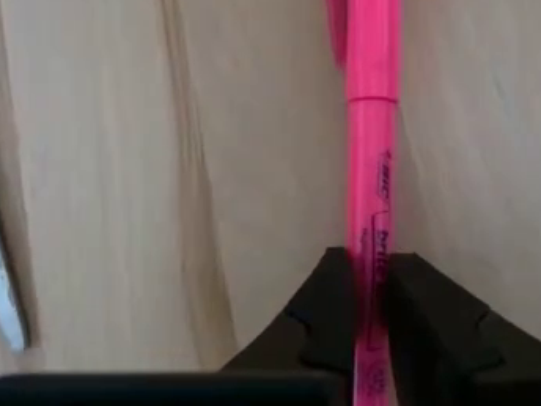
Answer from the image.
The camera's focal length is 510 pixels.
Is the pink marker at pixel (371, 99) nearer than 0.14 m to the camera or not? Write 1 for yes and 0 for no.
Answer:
1
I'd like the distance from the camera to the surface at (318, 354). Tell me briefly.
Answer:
Somewhere near 0.063 m.
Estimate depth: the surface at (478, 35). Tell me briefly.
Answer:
0.103 m, roughly.
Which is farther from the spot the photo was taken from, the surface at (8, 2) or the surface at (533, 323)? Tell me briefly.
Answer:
Farther: the surface at (8, 2)
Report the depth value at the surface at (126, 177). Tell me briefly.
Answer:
About 0.118 m from the camera.
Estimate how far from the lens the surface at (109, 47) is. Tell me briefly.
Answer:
Somewhere near 0.119 m.
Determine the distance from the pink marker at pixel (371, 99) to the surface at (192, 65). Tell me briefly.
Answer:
I get 0.042 m.
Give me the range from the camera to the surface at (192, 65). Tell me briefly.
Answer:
0.115 m from the camera.
